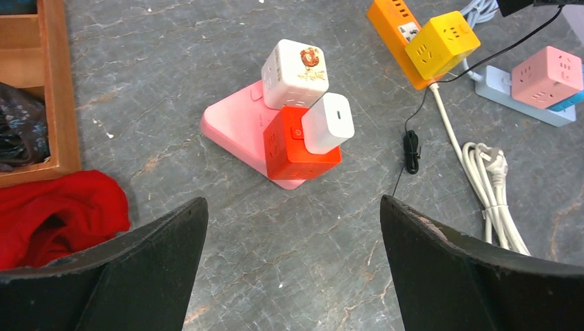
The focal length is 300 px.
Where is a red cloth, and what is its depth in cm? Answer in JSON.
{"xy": [63, 214], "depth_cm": 25.6}
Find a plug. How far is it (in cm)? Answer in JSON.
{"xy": [295, 77], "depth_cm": 30.6}
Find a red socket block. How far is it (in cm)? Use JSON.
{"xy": [290, 163], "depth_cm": 27.7}
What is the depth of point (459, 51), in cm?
37.8
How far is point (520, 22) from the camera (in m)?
0.578
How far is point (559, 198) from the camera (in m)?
0.460
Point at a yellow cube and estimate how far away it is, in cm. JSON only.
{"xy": [445, 43], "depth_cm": 37.7}
